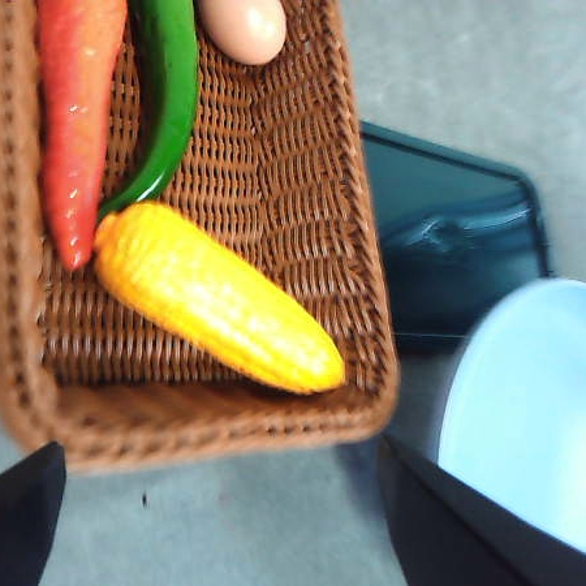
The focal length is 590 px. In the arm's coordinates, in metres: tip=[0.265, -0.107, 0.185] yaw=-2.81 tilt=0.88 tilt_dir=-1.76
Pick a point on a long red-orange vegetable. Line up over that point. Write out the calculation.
Long red-orange vegetable: pixel (78, 104)
Where the gripper would land: (29, 503)
Offset right in the image ≈ -0.010 m, ignoring height (the point only appears right of the landing spot because of the viewpoint)
Offset up in the image ≈ 0.167 m
Image right, in the arm's axes = (cos(yaw), sin(yaw)) = (cos(-2.81), sin(-2.81)) = (-0.946, -0.326)
Image up, in the arm's axes = (-sin(yaw), cos(yaw)) = (0.326, -0.946)
Move = offset right × image right + offset up × image up = -0.010 × (-0.946, -0.326) + 0.167 × (0.326, -0.946) = (0.064, -0.155) m
Target = tip + move = (0.265, -0.107) + (0.064, -0.155) = (0.329, -0.262) m
Length of the move = √(0.064² + (-0.155)²) = 0.168 m
Lined up already (within 0.02 m)? 0.168 ≥ 0.02, so no
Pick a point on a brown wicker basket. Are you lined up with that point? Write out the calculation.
Brown wicker basket: pixel (186, 430)
Where the gripper would land: (29, 503)
Offset right in the image ≈ 0.042 m
Offset up in the image ≈ 0.025 m
Image right, in the arm's axes = (cos(yaw), sin(yaw)) = (cos(-2.81), sin(-2.81)) = (-0.946, -0.326)
Image up, in the arm's axes = (-sin(yaw), cos(yaw)) = (0.326, -0.946)
Move = offset right × image right + offset up × image up = 0.042 × (-0.946, -0.326) + 0.025 × (0.326, -0.946) = (-0.032, -0.037) m
Target = tip + move = (0.265, -0.107) + (-0.032, -0.037) = (0.233, -0.144) m
Length of the move = √((-0.032)² + (-0.037)²) = 0.049 m
Lined up (within 0.02 m)? 0.049 ≥ 0.02, so no
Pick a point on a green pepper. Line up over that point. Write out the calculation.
Green pepper: pixel (168, 91)
Where the gripper would land: (29, 503)
Offset right in the image ≈ 0.033 m
Offset up in the image ≈ 0.193 m
Image right, in the arm's axes = (cos(yaw), sin(yaw)) = (cos(-2.81), sin(-2.81)) = (-0.946, -0.326)
Image up, in the arm's axes = (-sin(yaw), cos(yaw)) = (0.326, -0.946)
Move = offset right × image right + offset up × image up = 0.033 × (-0.946, -0.326) + 0.193 × (0.326, -0.946) = (0.032, -0.193) m
Target = tip + move = (0.265, -0.107) + (0.032, -0.193) = (0.297, -0.300) m
Length of the move = √(0.032² + (-0.193)²) = 0.196 m
Lined up already (within 0.02 m)? 0.196 ≥ 0.02, so no
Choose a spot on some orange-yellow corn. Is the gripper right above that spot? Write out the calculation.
Orange-yellow corn: pixel (214, 305)
Where the gripper would land: (29, 503)
Offset right in the image ≈ 0.056 m
Offset up in the image ≈ 0.081 m
Image right, in the arm's axes = (cos(yaw), sin(yaw)) = (cos(-2.81), sin(-2.81)) = (-0.946, -0.326)
Image up, in the arm's axes = (-sin(yaw), cos(yaw)) = (0.326, -0.946)
Move = offset right × image right + offset up × image up = 0.056 × (-0.946, -0.326) + 0.081 × (0.326, -0.946) = (-0.027, -0.095) m
Target = tip + move = (0.265, -0.107) + (-0.027, -0.095) = (0.238, -0.202) m
Length of the move = √((-0.027)² + (-0.095)²) = 0.099 m
Lined up (within 0.02 m)? 0.099 ≥ 0.02, so no
